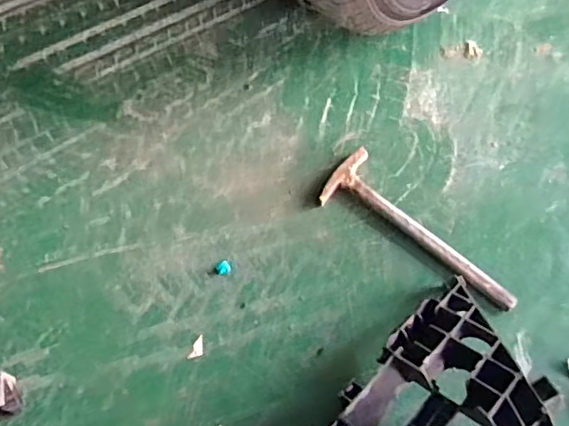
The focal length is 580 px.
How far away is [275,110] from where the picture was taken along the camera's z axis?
2.896 ft

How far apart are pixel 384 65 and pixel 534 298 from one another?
0.42 meters

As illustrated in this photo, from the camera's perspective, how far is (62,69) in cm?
93.3

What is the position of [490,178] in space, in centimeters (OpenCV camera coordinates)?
(29.8, -5.0, 81.3)

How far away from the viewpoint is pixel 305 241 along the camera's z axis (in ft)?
2.63

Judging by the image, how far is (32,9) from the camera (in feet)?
3.21

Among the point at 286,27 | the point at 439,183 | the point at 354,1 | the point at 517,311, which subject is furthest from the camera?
the point at 286,27

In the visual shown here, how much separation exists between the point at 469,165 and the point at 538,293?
20.7 centimetres

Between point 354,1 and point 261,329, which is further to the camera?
point 261,329

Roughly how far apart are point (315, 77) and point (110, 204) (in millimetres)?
359

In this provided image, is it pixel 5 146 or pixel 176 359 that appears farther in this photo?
pixel 5 146

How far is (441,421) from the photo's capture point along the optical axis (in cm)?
60.7

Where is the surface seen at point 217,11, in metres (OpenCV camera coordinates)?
(-0.106, -0.324, 0.949)

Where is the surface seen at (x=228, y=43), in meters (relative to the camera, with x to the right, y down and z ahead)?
(-0.087, -0.269, 0.931)

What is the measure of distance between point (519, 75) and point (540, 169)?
6.58 inches

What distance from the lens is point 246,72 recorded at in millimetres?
910

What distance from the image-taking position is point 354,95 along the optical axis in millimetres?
881

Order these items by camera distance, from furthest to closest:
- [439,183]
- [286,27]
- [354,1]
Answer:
[286,27], [439,183], [354,1]

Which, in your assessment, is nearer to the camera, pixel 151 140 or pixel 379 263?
pixel 379 263

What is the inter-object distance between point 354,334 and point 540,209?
1.067ft

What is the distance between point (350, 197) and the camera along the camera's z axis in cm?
81.4

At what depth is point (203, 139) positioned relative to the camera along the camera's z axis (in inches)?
34.09

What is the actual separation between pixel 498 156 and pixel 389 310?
290mm
